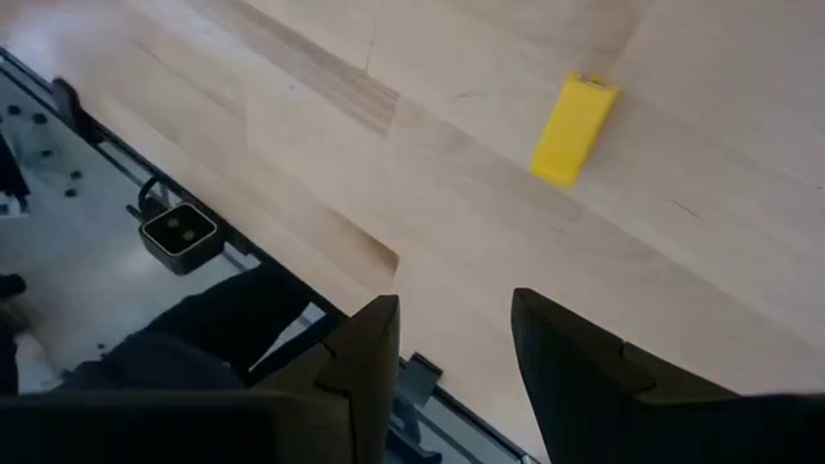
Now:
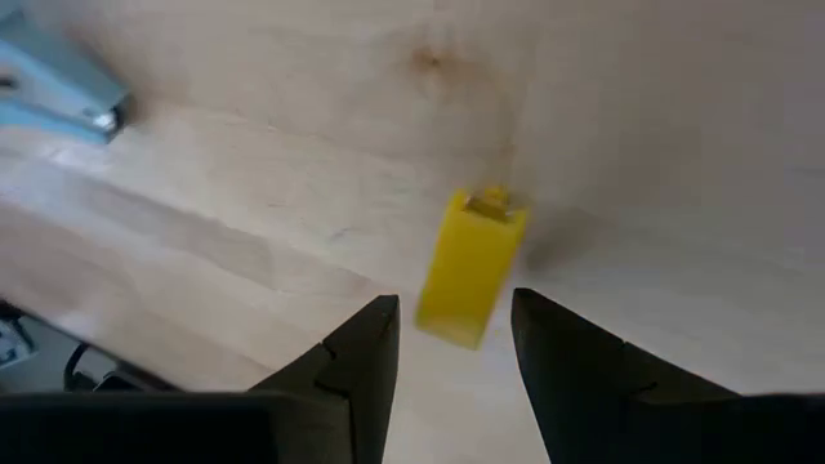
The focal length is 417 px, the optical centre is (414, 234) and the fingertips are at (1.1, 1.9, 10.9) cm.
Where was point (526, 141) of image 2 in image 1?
[633, 45]
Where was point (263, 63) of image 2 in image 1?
out of view
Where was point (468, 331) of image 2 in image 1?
[566, 173]
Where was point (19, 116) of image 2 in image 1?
out of view
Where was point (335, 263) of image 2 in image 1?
[448, 120]
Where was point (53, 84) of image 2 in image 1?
out of view
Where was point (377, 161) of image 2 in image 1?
[518, 42]
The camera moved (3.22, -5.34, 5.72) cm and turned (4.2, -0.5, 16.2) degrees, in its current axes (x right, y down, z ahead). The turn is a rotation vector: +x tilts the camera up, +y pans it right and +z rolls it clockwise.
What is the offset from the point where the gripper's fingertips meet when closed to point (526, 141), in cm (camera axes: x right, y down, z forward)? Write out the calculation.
Match in image 1: (633, 45)
Lens distortion: small
Without the rotation = (633, 45) rotated by (-4.2, 0.5, -16.2) degrees = (575, 28)
Disparity in y = 28 - 141 = -113 px
Pixels from centre = 28 - 234 = -206 px
Depth = (focal length * move down - pixels from centre * move ahead) / disparity = (417 * (-5.34) - (-206) * 5.72) / (-113) = (-2226.78 - (-1178.32)) / (-113) = -1048.46 / (-113) = 9.3 cm
Right of the camera = (x - centre x) * depth / focal length = (526 - 414) * 9.3 / 417 = 2.5 cm
Down from the camera = (y - centre y) * depth / focal length = (141 - 234) * 9.3 / 417 = -2.1 cm
Offset = (right, down, depth) - fingertips = (2.5, -2.1, 9.3) - (1.1, 1.9, 10.9) = (1.4, -4.0, -1.6) cm
Between the fingers? no
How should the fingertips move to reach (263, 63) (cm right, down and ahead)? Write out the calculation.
Match in image 1: out of view, so can't triangulate
Depth ≈ 10.8 cm
Right of the camera = (x - centre x) * depth / focal length = (263 - 414) * 10.8 / 417 = -3.9 cm
Down from the camera = (y - centre y) * depth / focal length = (63 - 234) * 10.8 / 417 = -4.4 cm
Offset = (right, down, depth) - fingertips = (-3.9, -4.4, 10.8) - (1.1, 1.9, 10.9) = (-5.0, -6.3, -0.1) cm
Between the fingers? no
